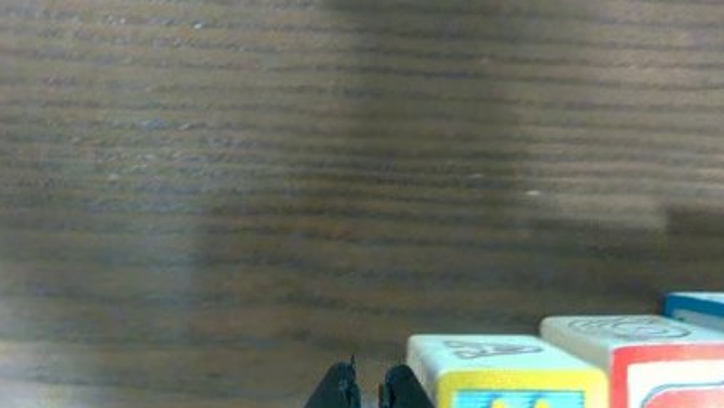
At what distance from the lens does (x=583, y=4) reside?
0.13 m

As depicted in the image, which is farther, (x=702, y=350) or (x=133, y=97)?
(x=133, y=97)

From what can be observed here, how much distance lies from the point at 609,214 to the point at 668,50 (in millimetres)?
42

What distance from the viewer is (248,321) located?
0.389ft

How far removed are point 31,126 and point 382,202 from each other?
2.96 inches

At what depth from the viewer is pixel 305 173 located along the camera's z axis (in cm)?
12.1

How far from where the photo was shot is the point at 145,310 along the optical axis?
11.7 centimetres

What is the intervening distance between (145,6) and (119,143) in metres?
0.03

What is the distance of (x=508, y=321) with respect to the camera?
0.407ft

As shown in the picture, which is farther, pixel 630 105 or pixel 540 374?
pixel 630 105

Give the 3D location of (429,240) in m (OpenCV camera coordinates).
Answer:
(0.015, 0.008, 0.123)

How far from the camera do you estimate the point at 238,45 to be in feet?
0.40

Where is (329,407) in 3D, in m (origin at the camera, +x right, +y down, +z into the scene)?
(-0.004, 0.028, 0.076)

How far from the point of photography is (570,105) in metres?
0.13

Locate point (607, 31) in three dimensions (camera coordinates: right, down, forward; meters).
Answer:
(0.058, -0.041, 0.130)

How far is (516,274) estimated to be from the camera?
4.92 inches

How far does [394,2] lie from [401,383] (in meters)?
0.08

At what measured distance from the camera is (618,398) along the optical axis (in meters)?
0.09

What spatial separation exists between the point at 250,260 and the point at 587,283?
0.248ft

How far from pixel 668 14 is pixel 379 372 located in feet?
0.35

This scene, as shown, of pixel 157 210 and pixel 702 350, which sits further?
pixel 157 210
